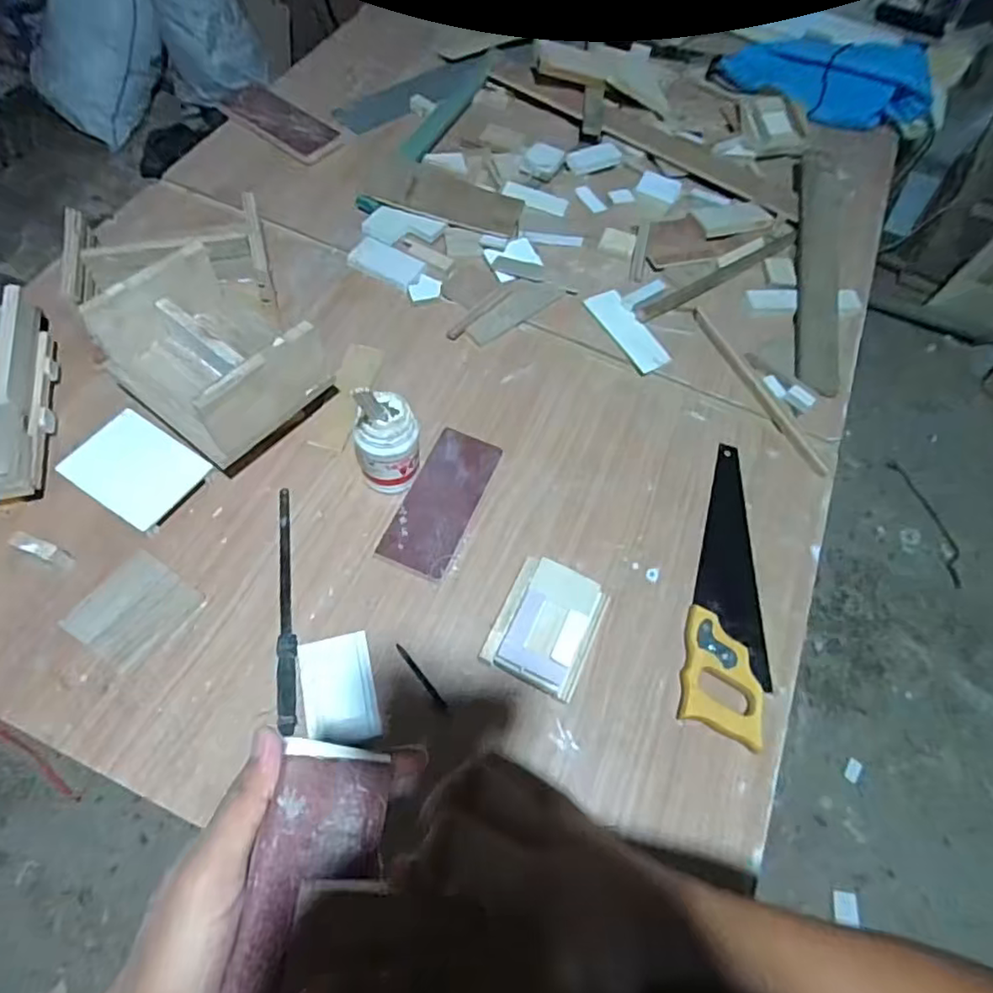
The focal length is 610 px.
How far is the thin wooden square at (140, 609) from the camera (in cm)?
69.7
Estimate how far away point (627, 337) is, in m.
0.981
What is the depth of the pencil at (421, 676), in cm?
70.8
